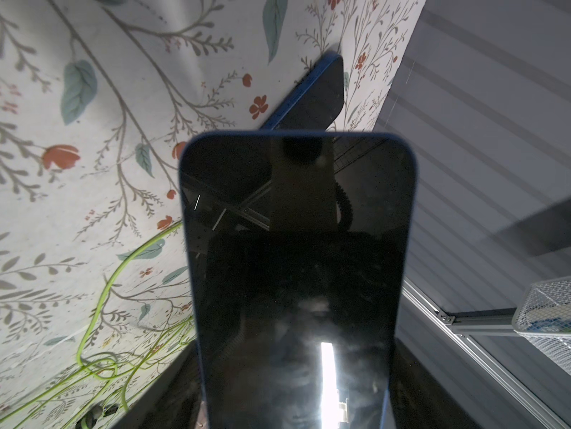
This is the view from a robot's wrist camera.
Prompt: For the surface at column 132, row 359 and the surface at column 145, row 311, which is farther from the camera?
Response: My answer is the surface at column 132, row 359.

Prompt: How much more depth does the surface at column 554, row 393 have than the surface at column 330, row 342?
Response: Roughly 46.8 cm.

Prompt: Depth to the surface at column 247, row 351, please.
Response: Its depth is about 8.6 cm.

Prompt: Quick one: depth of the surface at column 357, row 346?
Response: About 8.2 cm from the camera.

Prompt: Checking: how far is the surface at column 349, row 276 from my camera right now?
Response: Around 7.6 cm.

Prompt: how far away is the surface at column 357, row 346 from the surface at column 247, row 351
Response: Close to 3.9 cm.

